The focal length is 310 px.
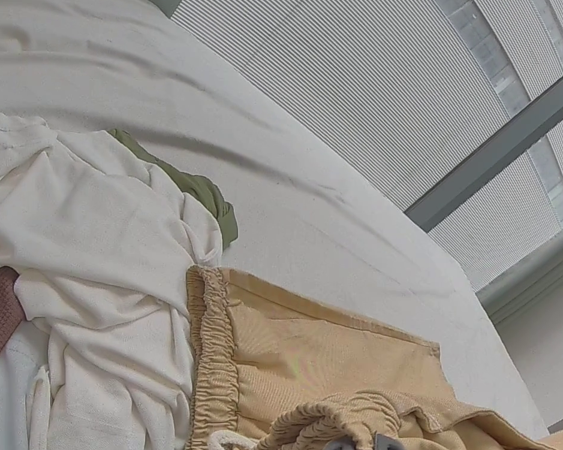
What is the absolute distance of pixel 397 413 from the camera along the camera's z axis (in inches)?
3.29

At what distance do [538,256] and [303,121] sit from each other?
58.01 inches

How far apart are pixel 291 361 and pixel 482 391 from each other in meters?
0.55

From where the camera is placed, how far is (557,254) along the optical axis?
1323 mm

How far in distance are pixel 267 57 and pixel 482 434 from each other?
3.974ft

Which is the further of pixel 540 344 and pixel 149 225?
pixel 540 344

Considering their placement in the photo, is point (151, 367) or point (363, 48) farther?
point (363, 48)

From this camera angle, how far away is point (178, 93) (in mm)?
546

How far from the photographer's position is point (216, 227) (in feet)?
0.97

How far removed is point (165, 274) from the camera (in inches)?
8.10

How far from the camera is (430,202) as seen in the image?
4.582 ft

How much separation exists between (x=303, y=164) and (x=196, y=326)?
1.886 feet

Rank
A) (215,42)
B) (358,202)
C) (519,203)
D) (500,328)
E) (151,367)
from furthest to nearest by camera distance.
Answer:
1. (500,328)
2. (519,203)
3. (215,42)
4. (358,202)
5. (151,367)

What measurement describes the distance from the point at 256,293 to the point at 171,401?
5.70 inches

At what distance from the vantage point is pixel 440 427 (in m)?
0.08

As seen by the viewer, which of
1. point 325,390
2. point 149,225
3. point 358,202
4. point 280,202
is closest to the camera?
point 149,225

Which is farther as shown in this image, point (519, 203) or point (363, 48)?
point (519, 203)

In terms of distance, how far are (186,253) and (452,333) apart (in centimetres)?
67.3

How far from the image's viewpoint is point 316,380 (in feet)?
0.87

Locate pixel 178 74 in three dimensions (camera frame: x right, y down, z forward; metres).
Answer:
(-0.211, -0.299, 0.602)

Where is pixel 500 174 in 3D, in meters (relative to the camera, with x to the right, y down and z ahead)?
(0.999, -0.277, 1.223)

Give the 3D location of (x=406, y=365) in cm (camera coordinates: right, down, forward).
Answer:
(17.9, 20.5, 39.6)

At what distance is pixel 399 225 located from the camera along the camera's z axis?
1.05 m
